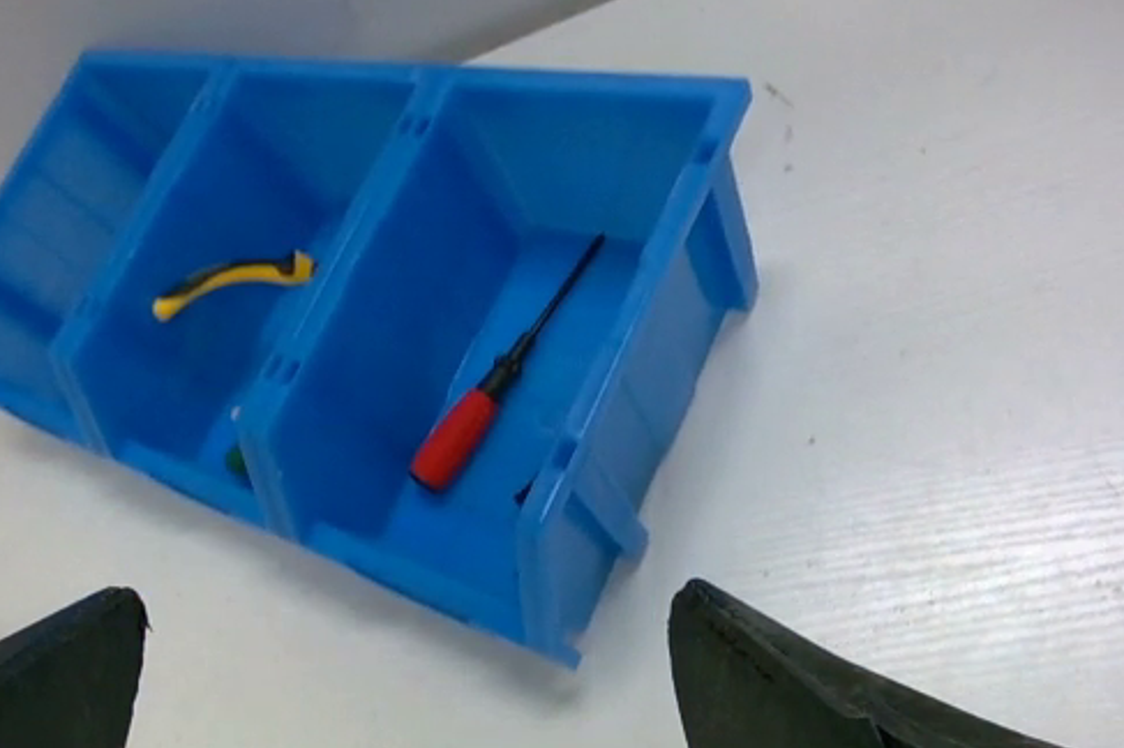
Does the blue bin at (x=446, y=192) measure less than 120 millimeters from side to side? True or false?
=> False
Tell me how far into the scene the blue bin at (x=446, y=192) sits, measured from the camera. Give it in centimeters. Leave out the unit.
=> 44
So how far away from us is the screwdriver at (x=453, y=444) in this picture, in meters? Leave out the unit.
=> 0.46
